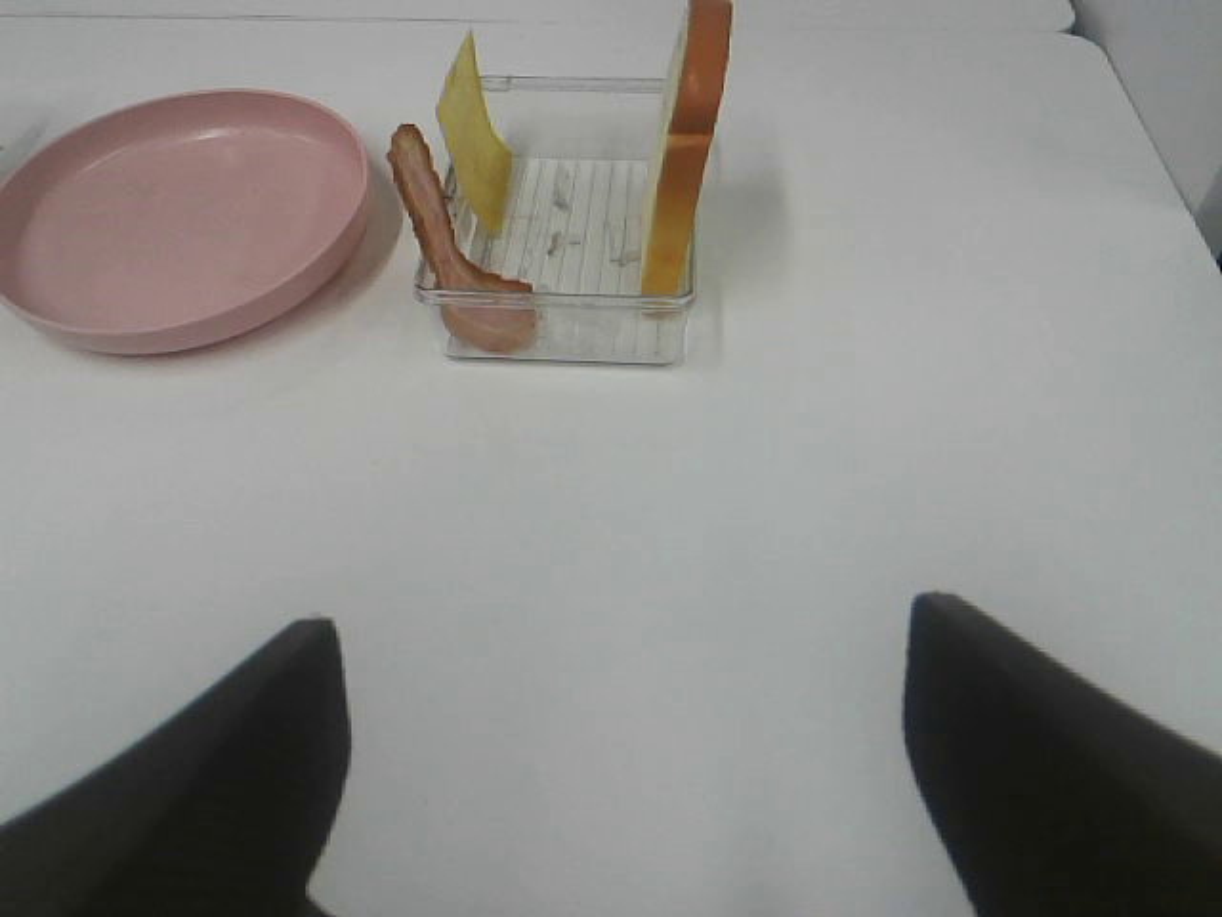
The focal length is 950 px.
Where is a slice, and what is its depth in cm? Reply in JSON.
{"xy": [701, 52], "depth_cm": 41.1}
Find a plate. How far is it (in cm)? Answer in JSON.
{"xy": [184, 218], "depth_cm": 54.8}
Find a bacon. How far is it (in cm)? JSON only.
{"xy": [499, 329], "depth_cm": 46.6}
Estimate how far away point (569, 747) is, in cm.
35.3
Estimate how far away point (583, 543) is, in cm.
41.1
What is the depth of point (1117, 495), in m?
0.421
